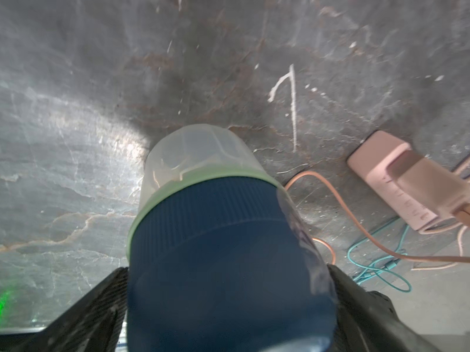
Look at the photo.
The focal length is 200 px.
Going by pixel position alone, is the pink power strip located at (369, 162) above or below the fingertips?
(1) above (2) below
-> 1
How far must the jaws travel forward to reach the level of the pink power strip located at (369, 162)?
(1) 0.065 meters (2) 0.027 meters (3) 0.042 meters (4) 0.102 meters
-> 4
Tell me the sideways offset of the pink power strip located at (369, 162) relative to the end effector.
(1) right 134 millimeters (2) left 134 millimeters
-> 1
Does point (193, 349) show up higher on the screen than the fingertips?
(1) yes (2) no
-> 2
